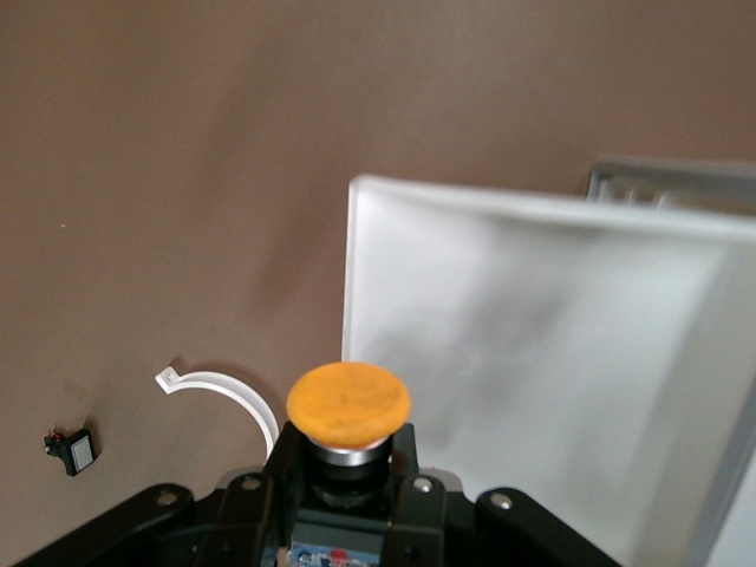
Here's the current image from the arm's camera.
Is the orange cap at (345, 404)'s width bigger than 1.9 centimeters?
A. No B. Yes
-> B
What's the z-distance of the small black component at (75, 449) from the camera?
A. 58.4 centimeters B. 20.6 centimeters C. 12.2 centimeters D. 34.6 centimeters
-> A
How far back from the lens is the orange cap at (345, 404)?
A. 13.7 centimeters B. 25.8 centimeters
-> A
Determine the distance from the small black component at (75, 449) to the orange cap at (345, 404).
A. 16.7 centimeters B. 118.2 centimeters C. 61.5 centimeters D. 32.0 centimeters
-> C
